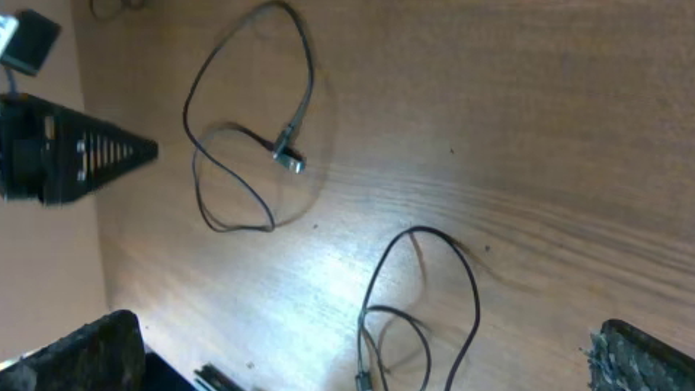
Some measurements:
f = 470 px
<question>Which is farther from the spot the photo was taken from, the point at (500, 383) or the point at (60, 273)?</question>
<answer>That's the point at (60, 273).</answer>
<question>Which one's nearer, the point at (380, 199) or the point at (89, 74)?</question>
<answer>The point at (380, 199).</answer>
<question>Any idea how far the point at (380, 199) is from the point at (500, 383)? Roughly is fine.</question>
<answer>About 17 centimeters apart.</answer>
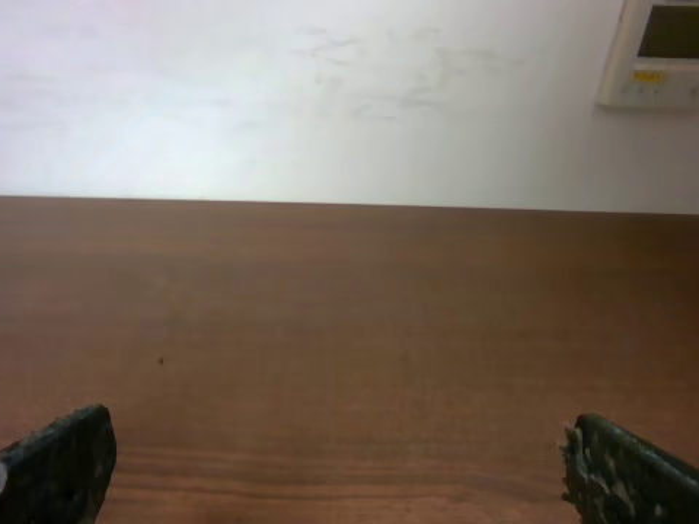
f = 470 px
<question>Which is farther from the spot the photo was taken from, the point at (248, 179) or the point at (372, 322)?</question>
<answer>That's the point at (248, 179).</answer>
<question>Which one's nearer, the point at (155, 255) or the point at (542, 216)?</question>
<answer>The point at (155, 255).</answer>
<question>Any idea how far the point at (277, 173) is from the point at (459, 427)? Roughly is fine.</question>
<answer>About 40 centimeters apart.</answer>
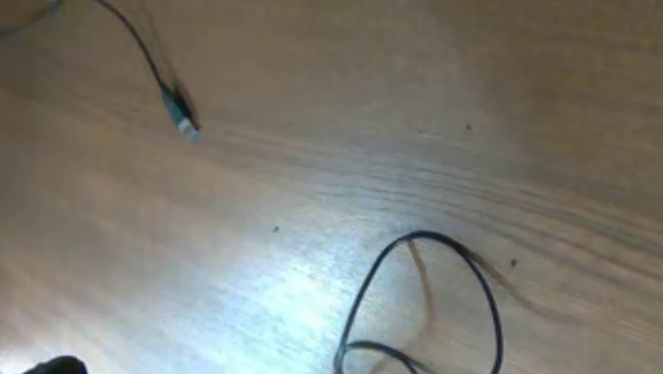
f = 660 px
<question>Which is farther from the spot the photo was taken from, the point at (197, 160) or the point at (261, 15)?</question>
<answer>That's the point at (197, 160).</answer>
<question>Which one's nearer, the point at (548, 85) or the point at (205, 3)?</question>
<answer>The point at (548, 85).</answer>
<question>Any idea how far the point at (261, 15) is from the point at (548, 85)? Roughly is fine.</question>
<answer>About 21 centimeters apart.</answer>
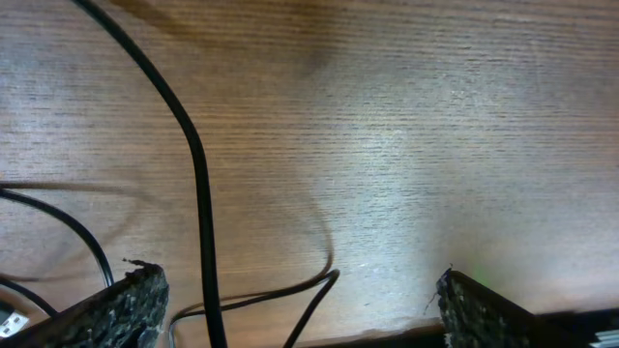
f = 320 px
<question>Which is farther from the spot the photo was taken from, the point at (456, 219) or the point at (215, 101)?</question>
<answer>That's the point at (456, 219).</answer>
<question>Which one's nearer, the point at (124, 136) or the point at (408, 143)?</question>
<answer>The point at (124, 136).</answer>
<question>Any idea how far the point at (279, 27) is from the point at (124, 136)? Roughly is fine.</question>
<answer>About 7 centimeters apart.</answer>
